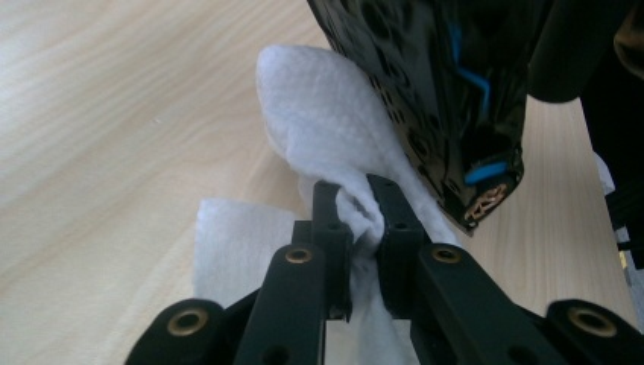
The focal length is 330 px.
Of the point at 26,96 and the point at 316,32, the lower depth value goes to the point at 26,96.
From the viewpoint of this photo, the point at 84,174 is 14.1cm away.
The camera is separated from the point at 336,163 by 10.5cm.
